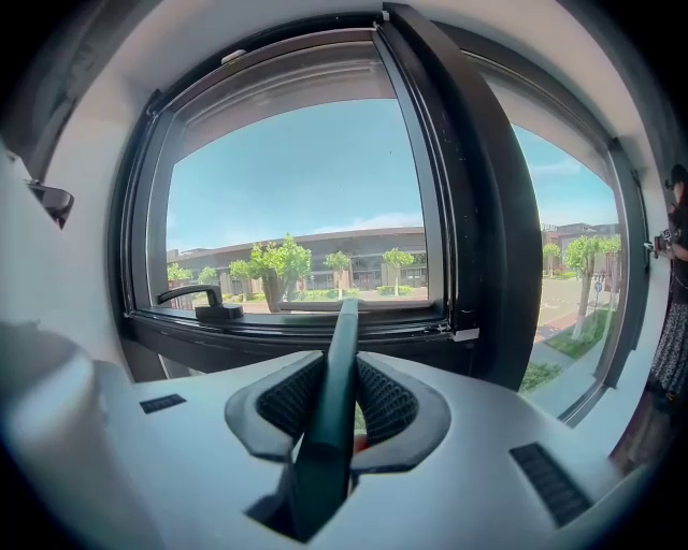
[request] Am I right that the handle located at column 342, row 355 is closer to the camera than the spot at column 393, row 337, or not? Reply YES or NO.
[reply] YES
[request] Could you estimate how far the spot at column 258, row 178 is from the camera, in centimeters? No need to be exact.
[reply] 31 cm
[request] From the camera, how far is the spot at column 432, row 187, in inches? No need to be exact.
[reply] 8 in
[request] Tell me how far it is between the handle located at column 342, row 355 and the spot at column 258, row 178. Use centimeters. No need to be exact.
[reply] 38 cm
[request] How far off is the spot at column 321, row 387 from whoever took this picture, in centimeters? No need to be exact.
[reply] 9 cm
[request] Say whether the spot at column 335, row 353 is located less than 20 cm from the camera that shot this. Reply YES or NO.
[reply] YES
